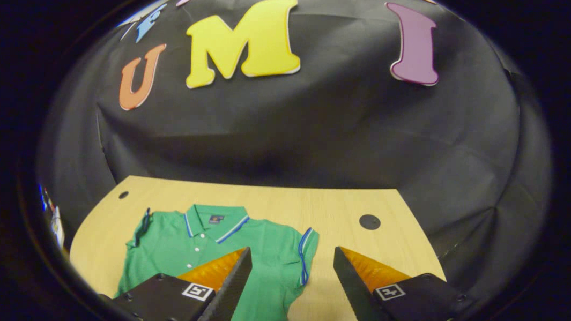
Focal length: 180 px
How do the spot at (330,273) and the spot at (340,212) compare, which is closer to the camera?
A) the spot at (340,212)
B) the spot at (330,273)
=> B
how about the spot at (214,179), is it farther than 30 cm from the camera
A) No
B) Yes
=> B
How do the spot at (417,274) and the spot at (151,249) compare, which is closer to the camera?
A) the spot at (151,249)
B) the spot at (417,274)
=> B
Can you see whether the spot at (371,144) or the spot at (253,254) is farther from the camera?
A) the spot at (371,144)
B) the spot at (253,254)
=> A
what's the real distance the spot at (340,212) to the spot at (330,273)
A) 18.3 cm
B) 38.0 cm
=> A
